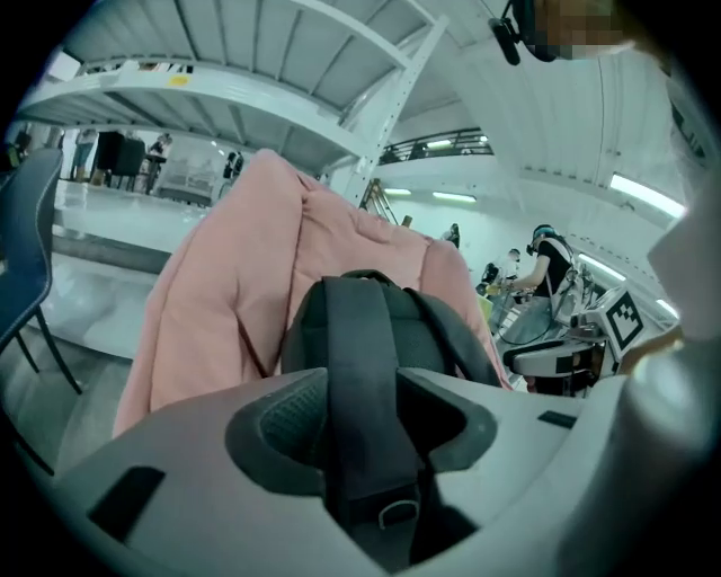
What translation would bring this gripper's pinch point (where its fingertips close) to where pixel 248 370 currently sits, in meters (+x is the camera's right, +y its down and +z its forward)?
(-0.128, 0.035, 0.039)

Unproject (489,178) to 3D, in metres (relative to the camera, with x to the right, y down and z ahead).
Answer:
(2.466, -2.086, 2.514)

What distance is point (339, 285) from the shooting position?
18.5cm

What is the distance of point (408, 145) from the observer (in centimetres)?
407.6

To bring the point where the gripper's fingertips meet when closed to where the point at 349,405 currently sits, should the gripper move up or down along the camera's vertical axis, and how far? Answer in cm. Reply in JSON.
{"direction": "down", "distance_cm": 3.4}

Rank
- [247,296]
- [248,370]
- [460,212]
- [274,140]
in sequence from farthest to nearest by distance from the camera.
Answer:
[460,212], [274,140], [247,296], [248,370]

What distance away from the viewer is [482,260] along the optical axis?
10.562 ft

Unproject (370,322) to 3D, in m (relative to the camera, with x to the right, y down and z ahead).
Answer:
(0.007, 0.035, 0.159)

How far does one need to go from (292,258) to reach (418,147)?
5437 millimetres

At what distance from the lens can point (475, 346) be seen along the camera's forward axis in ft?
0.701

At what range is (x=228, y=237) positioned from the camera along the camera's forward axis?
6.66 inches

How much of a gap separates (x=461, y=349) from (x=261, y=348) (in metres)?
0.263

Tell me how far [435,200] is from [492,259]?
2.216 m

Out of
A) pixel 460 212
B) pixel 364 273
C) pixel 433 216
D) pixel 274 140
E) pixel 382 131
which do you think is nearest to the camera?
pixel 364 273

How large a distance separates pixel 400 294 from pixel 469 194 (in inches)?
182.01

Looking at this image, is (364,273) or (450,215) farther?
(450,215)

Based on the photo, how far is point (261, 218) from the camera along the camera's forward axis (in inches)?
8.55

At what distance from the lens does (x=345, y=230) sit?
34.3 centimetres

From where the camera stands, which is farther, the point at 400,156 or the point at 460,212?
the point at 400,156

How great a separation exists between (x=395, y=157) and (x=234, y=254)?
19.475 feet

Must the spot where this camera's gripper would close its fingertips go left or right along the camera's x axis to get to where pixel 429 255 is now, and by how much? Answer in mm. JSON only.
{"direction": "right", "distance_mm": 200}

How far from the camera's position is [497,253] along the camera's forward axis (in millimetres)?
2983

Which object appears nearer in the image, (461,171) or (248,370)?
(248,370)

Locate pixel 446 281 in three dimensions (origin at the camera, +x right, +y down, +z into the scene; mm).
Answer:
(246, -14, 466)

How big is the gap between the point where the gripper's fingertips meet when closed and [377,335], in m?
0.043

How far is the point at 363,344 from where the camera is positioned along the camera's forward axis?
0.143m

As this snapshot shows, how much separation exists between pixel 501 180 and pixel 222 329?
4.036 meters
